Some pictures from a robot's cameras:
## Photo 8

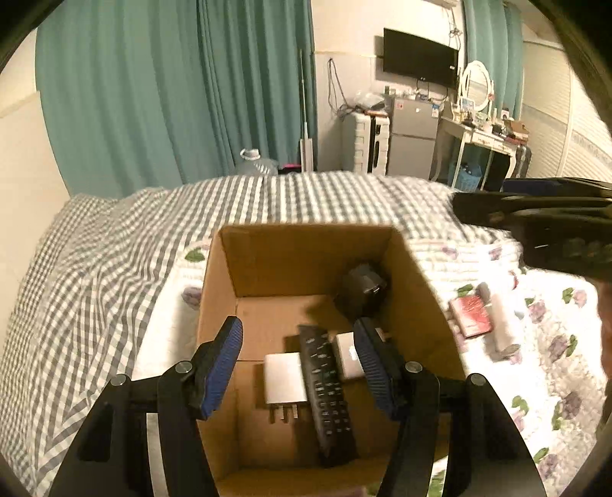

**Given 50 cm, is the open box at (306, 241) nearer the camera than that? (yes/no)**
yes

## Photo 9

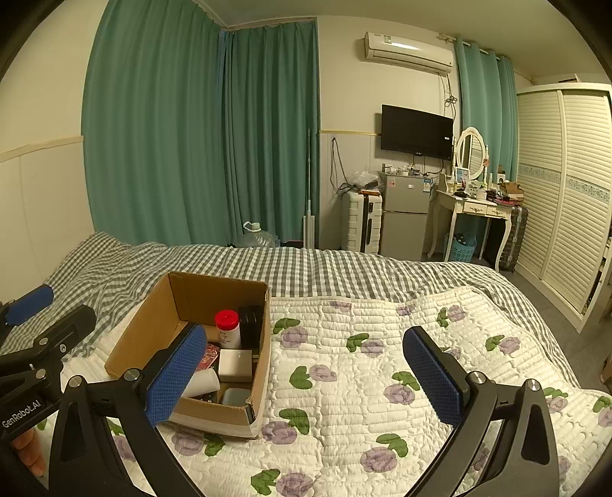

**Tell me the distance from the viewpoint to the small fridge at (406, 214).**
around 176.5 cm

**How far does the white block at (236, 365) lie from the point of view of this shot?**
around 30.9 cm

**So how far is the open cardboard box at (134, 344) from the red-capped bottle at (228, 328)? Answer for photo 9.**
around 14.4 cm

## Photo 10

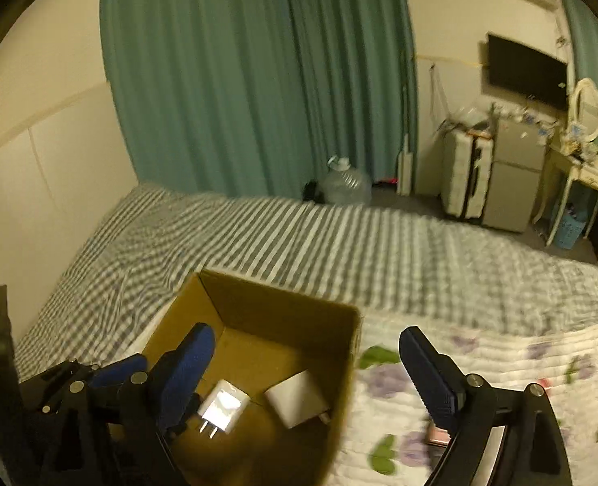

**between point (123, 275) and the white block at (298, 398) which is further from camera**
point (123, 275)

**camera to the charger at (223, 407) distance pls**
around 21.9 cm

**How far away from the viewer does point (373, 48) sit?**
around 141.5 cm

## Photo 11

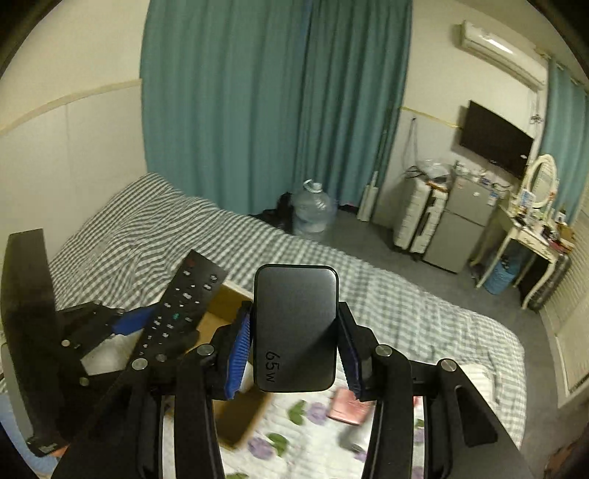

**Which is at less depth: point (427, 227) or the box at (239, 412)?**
the box at (239, 412)

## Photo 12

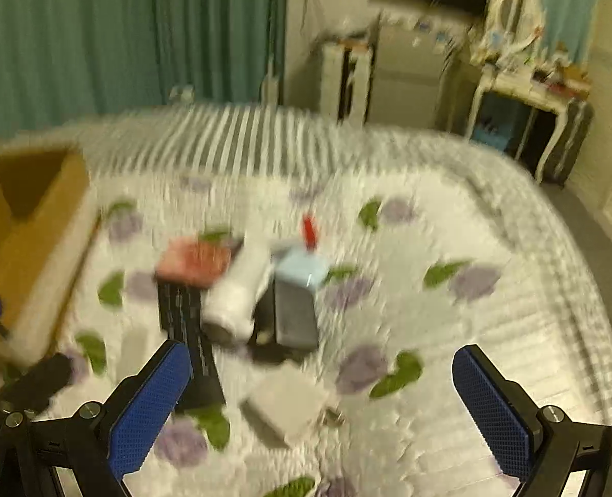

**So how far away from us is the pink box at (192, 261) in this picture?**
around 31.3 cm

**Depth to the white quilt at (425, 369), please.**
around 20.7 cm

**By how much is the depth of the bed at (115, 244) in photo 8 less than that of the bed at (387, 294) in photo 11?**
14.5 cm

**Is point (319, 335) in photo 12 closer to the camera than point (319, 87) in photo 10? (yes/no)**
yes

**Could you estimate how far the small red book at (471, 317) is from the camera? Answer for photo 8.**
around 25.4 cm

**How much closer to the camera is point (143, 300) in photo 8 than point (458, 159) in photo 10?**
102.3 cm

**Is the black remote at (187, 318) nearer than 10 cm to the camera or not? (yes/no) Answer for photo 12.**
no

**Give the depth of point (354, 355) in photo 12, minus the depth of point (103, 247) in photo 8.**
-8.6 cm

